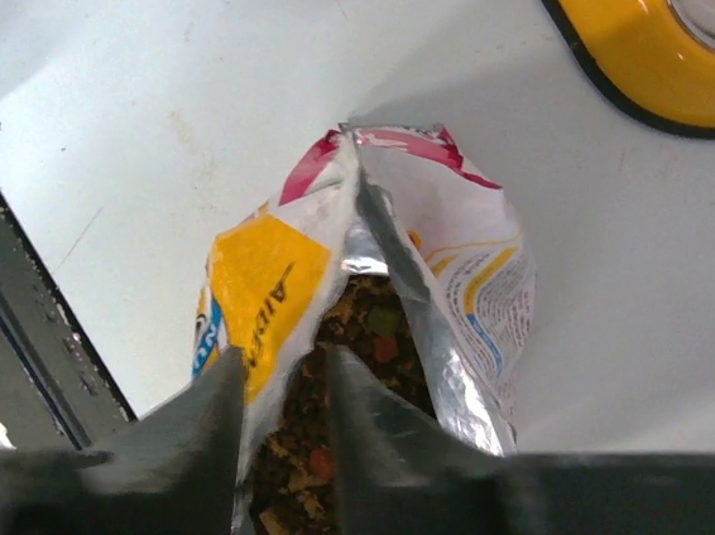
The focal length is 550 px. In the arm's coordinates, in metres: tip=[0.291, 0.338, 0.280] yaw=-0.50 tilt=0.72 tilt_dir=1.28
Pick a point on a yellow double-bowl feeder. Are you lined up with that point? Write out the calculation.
Yellow double-bowl feeder: at (696, 53)
Where the gripper would land if lowered straight down: (355, 247)
Error right in the picture ≈ 0.199 m
Error up in the picture ≈ 0.119 m
Picture right, in the arm's axes = (cos(yaw), sin(yaw)) = (cos(-0.50), sin(-0.50)) = (0.878, -0.479)
Picture up, in the arm's axes = (-sin(yaw), cos(yaw)) = (0.479, 0.878)
Move = error right * picture right + error up * picture up = 0.199 * (0.878, -0.479) + 0.119 * (0.479, 0.878) = (0.232, 0.009) m
New position = tip + move = (0.291, 0.338) + (0.232, 0.009) = (0.523, 0.347) m
Length of the move = sqrt(0.232^2 + 0.009^2) = 0.232 m
Lined up (within 0.02 m)? 0.232 >= 0.02, so no
